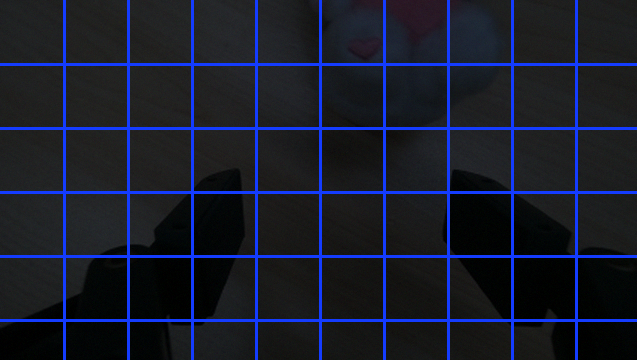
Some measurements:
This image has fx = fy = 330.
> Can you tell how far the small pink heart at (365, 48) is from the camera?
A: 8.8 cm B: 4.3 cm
A
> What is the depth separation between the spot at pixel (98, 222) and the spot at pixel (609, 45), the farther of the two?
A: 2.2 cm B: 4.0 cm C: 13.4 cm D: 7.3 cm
A
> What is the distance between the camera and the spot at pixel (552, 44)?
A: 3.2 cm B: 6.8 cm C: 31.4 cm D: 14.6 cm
D
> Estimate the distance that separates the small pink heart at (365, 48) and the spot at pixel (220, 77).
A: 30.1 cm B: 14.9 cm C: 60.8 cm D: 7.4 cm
D
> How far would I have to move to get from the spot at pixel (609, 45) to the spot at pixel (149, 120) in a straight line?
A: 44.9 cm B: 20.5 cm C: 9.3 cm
B
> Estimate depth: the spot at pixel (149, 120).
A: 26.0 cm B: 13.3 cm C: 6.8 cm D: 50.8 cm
B
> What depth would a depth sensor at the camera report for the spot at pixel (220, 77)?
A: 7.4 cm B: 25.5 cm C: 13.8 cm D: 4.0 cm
C
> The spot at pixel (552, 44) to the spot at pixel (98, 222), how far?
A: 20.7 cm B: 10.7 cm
A
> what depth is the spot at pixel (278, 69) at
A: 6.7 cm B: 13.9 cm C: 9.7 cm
B
